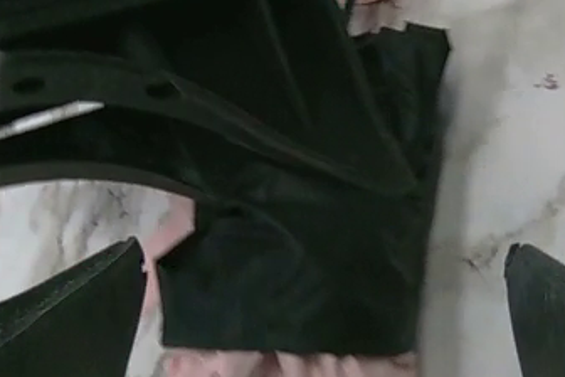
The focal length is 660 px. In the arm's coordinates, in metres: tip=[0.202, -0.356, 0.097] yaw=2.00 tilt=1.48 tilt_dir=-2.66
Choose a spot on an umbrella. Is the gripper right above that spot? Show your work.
Umbrella: pixel (301, 273)
Going straight down, the gripper lands at: (421, 333)
Offset right in the image ≈ -0.020 m
Offset up in the image ≈ 0.010 m
Image right, in the arm's axes = (cos(yaw), sin(yaw)) = (cos(2.00), sin(2.00)) = (-0.416, 0.909)
Image up, in the arm's axes = (-sin(yaw), cos(yaw)) = (-0.909, -0.416)
Move = offset right · image right + offset up · image up = -0.020 · (-0.416, 0.909) + 0.010 · (-0.909, -0.416) = (-0.001, -0.022) m
Target = tip + move = (0.202, -0.356) + (-0.001, -0.022) = (0.201, -0.378) m
Distance to move = √((-0.001)² + (-0.022)²) = 0.022 m
Lined up (within 0.02 m)? 0.022 ≥ 0.02, so no
